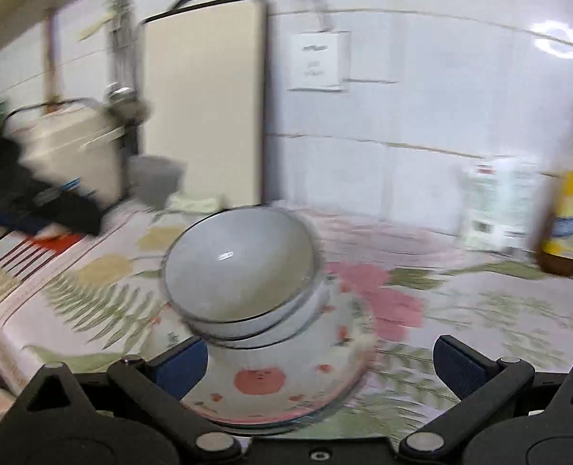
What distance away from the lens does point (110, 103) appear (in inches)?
23.20

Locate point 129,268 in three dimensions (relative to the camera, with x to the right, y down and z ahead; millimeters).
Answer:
(-228, 49, 479)

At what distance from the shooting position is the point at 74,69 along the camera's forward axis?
0.696 m

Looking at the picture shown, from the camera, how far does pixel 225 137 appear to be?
569 millimetres

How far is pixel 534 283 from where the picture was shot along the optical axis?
1.312 ft

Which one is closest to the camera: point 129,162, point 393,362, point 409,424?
point 409,424

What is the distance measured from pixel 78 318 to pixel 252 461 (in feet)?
1.416

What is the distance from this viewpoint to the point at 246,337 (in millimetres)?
230

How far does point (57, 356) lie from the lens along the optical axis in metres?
0.331

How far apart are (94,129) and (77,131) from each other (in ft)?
0.136

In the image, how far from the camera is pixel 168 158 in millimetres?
633

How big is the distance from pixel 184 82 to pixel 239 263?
0.416 m

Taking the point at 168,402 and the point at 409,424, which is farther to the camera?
the point at 409,424

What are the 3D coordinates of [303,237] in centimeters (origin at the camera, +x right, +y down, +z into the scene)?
(1.3, 0.4, 27.4)

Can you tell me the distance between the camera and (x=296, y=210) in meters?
0.605

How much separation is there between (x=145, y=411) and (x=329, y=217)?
1.734ft

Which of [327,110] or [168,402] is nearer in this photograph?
[168,402]

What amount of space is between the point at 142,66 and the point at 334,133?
1.274 ft

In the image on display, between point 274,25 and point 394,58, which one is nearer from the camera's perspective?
point 394,58

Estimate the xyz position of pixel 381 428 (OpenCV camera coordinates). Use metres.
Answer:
(0.075, 0.159, 0.251)

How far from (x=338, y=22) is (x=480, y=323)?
44.7 cm

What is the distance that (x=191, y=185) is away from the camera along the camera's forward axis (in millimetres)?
628

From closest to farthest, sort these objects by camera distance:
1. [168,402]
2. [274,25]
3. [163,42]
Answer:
1. [168,402]
2. [274,25]
3. [163,42]
